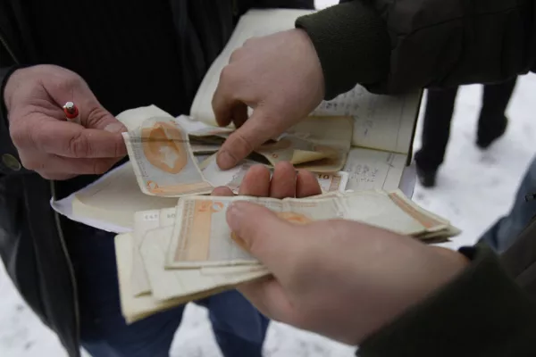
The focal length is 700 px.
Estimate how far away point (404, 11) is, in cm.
40.0
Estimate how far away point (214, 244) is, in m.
0.343
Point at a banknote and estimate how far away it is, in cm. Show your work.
Position in the image: (225, 246)
Opposite edges: (171, 236), (448, 222)
Span in the image = √((448 − 171)² + (236 − 222)²) = 277 px
True span ≈ 14.0 cm
Distance = focal length × true span / span in the image = 700 × 14.0 / 277 = 35.4 cm
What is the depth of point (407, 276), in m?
0.285
